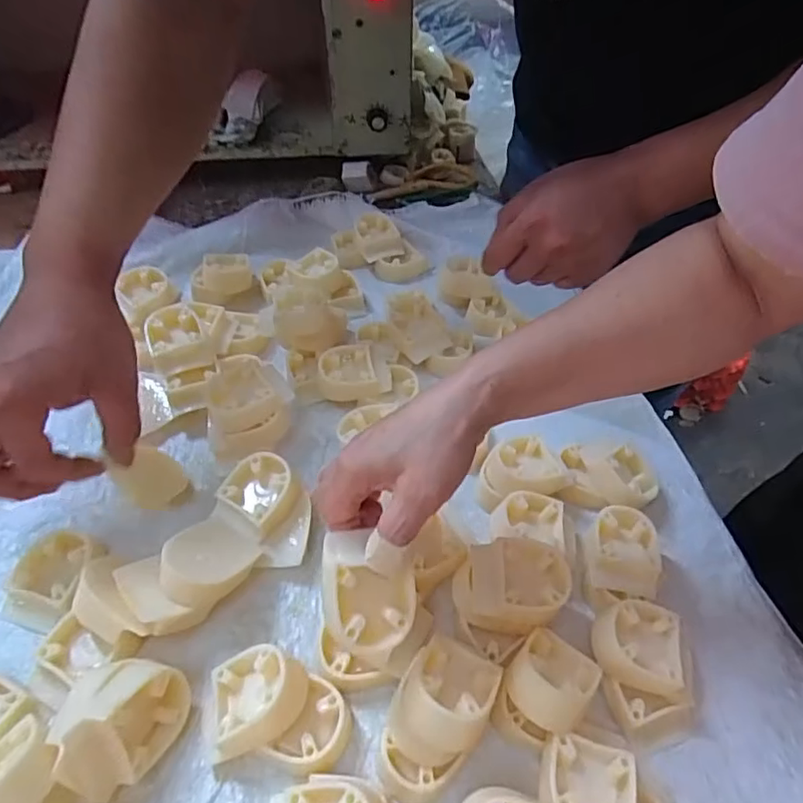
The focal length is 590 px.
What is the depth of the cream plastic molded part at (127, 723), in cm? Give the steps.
Endpoints: (164, 664), (66, 788)
Physical size: about 8.8 cm
Size in pixels = sqrt((164 - 66)^2 + (788 - 664)^2) = 158 px
Distance = focal length * physical size / size in pixels = 590 * 8.8 / 158 = 32.9 cm
